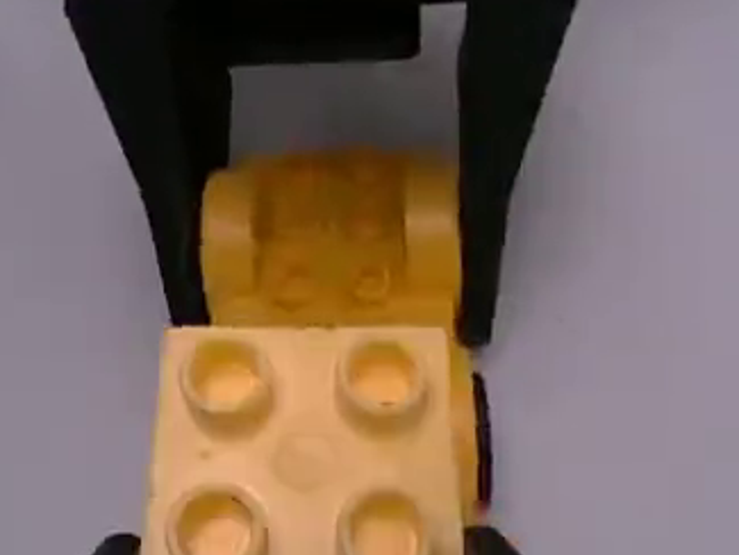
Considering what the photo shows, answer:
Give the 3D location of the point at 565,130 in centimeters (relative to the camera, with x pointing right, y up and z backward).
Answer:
(5.2, 3.9, -24.1)

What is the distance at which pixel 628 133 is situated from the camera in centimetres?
24.0

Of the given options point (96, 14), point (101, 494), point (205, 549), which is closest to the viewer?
point (205, 549)

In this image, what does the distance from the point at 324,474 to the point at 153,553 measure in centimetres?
1.9

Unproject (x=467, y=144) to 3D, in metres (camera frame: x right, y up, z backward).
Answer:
(0.019, 0.026, -0.178)

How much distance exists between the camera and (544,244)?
0.725ft

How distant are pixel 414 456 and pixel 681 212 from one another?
150 mm

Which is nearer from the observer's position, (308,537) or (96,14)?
(308,537)

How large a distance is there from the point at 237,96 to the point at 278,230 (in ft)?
0.263

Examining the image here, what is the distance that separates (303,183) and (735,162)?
0.115 metres

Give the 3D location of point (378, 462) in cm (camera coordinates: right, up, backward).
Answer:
(0.1, -2.0, -9.6)

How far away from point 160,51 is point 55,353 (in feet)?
0.267

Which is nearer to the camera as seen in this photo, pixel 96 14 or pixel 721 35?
pixel 96 14

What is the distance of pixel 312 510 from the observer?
0.306ft

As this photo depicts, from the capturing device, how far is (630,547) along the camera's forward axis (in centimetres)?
17.9

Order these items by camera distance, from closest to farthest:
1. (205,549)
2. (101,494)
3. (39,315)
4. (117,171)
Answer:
(205,549) → (101,494) → (39,315) → (117,171)

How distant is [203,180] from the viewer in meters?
0.193

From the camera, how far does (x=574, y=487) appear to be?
0.611 ft

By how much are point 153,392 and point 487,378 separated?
0.076m

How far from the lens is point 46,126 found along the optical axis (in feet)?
0.832

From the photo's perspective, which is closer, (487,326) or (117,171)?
(487,326)

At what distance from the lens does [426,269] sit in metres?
0.185

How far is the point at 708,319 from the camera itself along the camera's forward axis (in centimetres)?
20.7
